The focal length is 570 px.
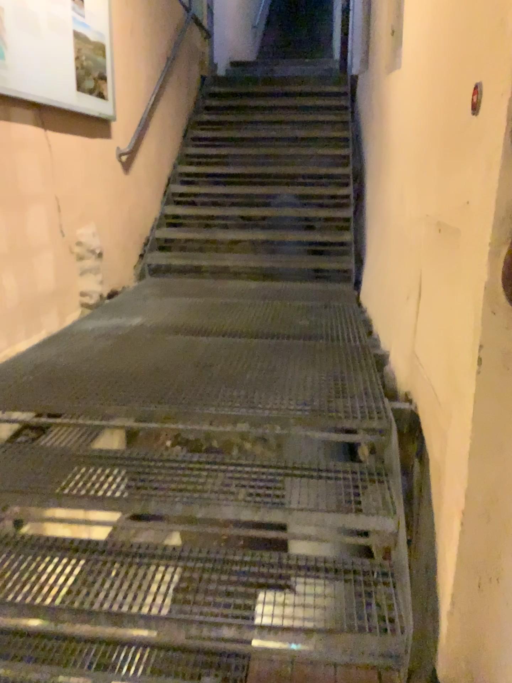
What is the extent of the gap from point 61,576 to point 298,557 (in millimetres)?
710

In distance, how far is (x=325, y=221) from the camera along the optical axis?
4633 mm

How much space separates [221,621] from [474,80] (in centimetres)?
148

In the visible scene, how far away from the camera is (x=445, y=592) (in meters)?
1.46

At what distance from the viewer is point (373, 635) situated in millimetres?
1521

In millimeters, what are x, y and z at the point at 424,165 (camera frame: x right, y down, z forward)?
(597, -595, 2014)

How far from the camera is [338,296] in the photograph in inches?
155

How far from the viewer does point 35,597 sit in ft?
5.34

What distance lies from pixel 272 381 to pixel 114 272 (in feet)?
6.82

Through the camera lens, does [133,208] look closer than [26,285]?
No

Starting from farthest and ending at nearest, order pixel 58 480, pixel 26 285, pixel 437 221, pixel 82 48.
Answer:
pixel 82 48 > pixel 26 285 > pixel 58 480 > pixel 437 221

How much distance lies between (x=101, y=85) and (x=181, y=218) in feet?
4.87

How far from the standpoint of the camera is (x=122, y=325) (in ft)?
10.2

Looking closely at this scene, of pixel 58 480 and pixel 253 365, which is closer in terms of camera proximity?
pixel 58 480

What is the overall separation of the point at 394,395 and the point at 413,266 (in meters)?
0.53

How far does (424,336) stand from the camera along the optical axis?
1917 mm

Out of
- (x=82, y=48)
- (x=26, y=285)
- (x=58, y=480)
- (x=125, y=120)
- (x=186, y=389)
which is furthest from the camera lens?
(x=125, y=120)

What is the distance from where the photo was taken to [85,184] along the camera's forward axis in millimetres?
3449

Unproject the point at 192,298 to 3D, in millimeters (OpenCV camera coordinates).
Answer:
(-417, -233, 3783)

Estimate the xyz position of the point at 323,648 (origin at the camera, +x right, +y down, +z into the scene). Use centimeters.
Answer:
(18, 83, 151)

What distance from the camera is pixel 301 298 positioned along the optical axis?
3.83 meters

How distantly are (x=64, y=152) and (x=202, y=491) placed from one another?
220 cm

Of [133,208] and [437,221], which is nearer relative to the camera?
[437,221]
